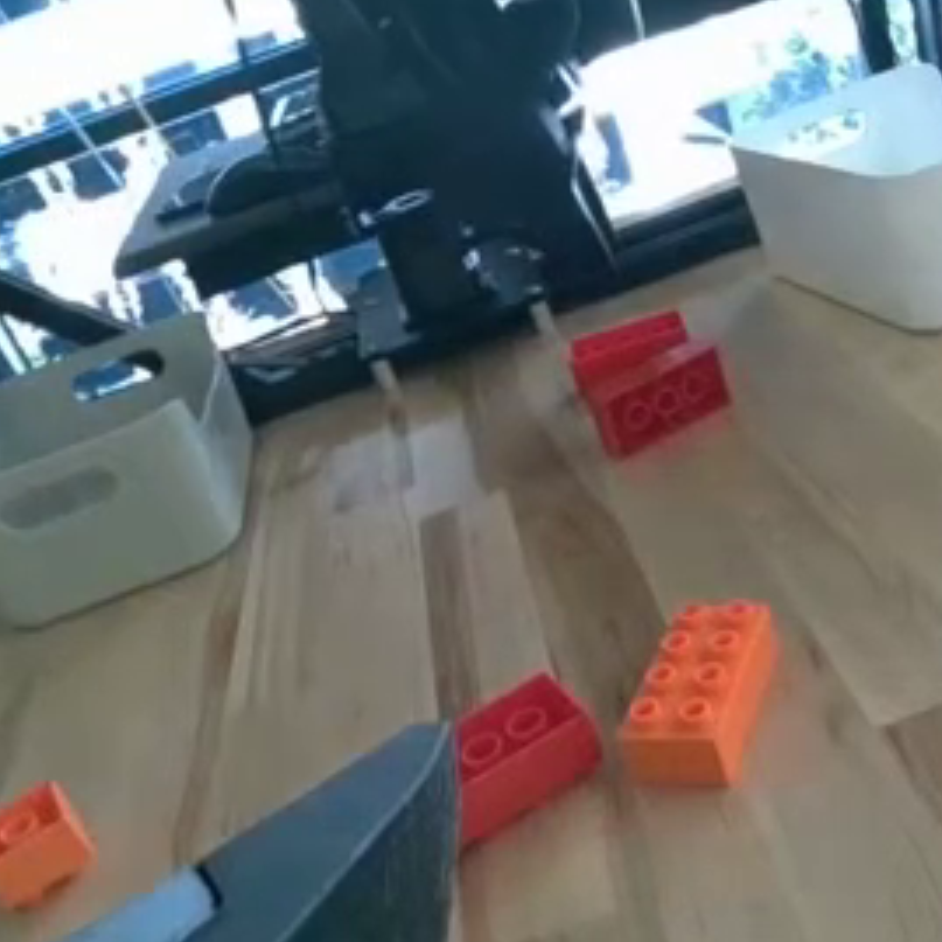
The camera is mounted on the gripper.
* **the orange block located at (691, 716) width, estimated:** 3.6 cm
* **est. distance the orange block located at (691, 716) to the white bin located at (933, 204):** 29.7 cm
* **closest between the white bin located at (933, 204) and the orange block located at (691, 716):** the orange block
